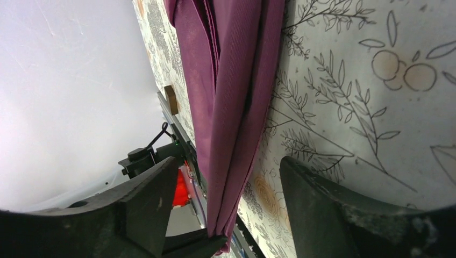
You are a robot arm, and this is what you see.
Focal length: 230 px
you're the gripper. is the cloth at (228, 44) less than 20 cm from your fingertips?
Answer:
Yes.
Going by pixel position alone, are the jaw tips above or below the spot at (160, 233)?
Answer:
Above.
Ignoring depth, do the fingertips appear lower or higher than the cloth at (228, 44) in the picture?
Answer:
Lower.
